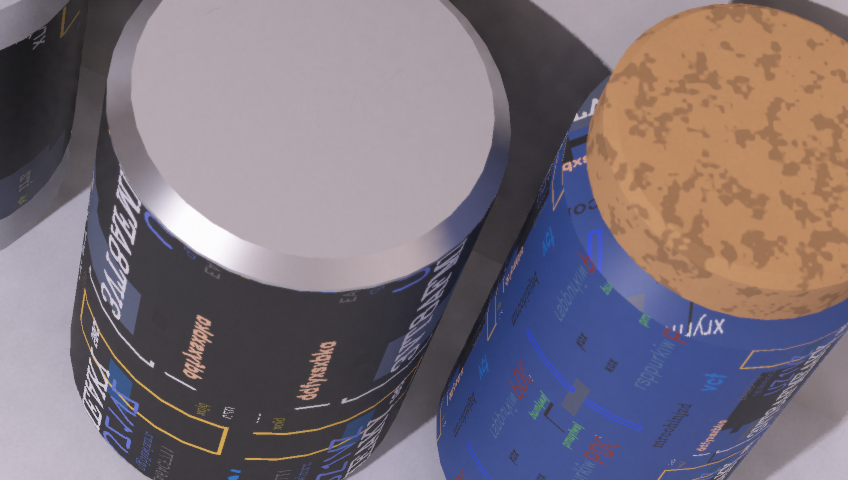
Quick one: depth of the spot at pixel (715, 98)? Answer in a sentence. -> In camera coordinates, the spot at pixel (715, 98) has a depth of 398 mm.
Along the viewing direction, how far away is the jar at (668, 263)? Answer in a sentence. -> The jar at (668, 263) has a depth from the camera of 388 mm.
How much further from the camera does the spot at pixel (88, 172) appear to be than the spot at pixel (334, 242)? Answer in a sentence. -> The depth of the spot at pixel (88, 172) minus the depth of the spot at pixel (334, 242) comes out to 123 mm.
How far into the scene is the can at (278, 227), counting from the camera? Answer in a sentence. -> The z-distance from the camera to the can at (278, 227) is 402 mm.
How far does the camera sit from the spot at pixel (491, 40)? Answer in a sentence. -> The spot at pixel (491, 40) is at a depth of 468 mm.
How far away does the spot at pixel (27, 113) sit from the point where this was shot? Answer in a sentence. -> The spot at pixel (27, 113) is at a depth of 466 mm.
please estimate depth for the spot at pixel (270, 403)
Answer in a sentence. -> The spot at pixel (270, 403) sits 444 mm from the camera.
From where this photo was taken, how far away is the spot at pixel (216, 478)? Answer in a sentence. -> Measured from the camera, the spot at pixel (216, 478) is 477 mm away.
